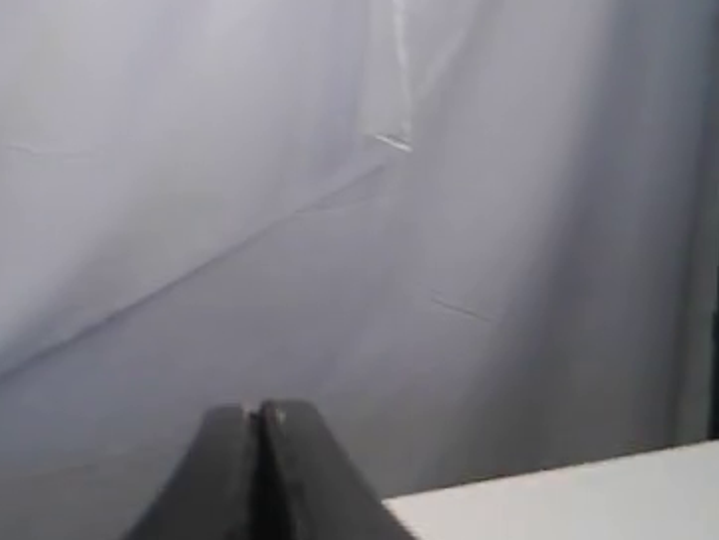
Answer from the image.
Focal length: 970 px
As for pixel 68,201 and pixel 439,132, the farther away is pixel 439,132.
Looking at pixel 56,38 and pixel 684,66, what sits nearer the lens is pixel 56,38.
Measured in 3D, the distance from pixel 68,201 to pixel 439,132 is 48 centimetres.
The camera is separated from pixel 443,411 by 136 centimetres.
